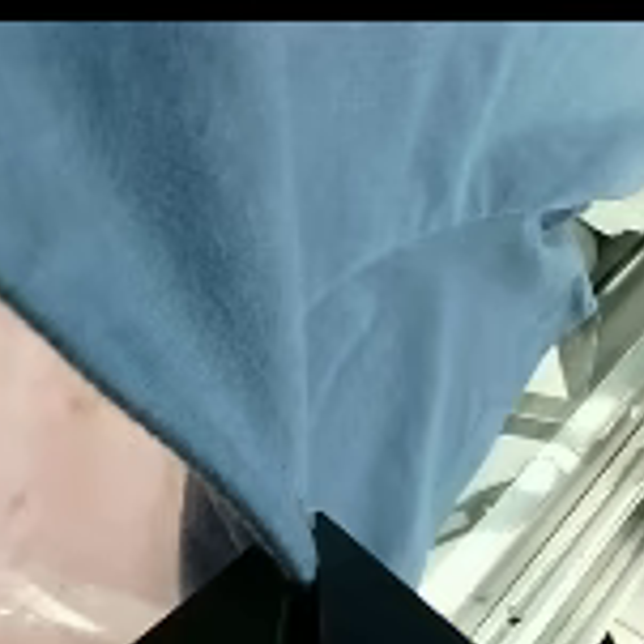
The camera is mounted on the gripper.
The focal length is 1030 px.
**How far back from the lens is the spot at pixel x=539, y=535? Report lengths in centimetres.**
49.7 cm

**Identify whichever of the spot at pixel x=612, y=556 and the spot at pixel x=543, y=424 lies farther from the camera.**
the spot at pixel x=612, y=556

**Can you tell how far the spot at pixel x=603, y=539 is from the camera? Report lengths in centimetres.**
53.1 cm

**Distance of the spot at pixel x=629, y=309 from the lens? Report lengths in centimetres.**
50.2 cm

